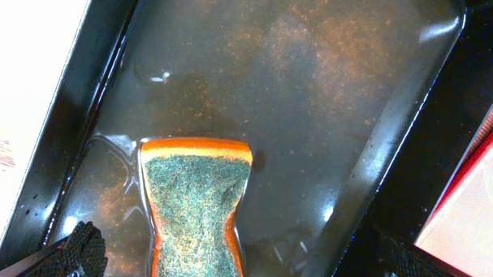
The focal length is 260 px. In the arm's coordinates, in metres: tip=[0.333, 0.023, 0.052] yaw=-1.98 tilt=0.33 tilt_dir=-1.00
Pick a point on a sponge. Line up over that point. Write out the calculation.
Sponge: pixel (196, 167)
Spot straight below the gripper: (218, 202)
Offset right in the picture ≈ -0.010 m
Offset up in the picture ≈ 0.018 m
Picture right, in the arm's axes = (cos(yaw), sin(yaw)) = (cos(-1.98), sin(-1.98)) = (-0.398, -0.917)
Picture up, in the arm's axes = (-sin(yaw), cos(yaw)) = (0.917, -0.398)
Move = offset right × picture right + offset up × picture up = -0.010 × (-0.398, -0.917) + 0.018 × (0.917, -0.398) = (0.020, 0.002) m
Goal = tip + move = (0.333, 0.023) + (0.020, 0.002) = (0.353, 0.025) m
Length of the move = √(0.020² + 0.002²) = 0.02010 m
Lined up before the move (within 0.02 m)? 0.02010 ≥ 0.02, so no
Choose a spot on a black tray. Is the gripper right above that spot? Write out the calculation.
Black tray: pixel (299, 76)
Spot straight below the gripper: (218, 202)
Offset right in the picture ≈ 0.049 m
Offset up in the picture ≈ 0.063 m
Picture right, in the arm's axes = (cos(yaw), sin(yaw)) = (cos(-1.98), sin(-1.98)) = (-0.398, -0.917)
Picture up, in the arm's axes = (-sin(yaw), cos(yaw)) = (0.917, -0.398)
Move = offset right × picture right + offset up × picture up = 0.049 × (-0.398, -0.917) + 0.063 × (0.917, -0.398) = (0.038, -0.070) m
Goal = tip + move = (0.333, 0.023) + (0.038, -0.070) = (0.371, -0.047) m
Length of the move = √(0.038² + (-0.070)²) = 0.080 m
Lined up (within 0.02 m)? 0.080 ≥ 0.02, so no
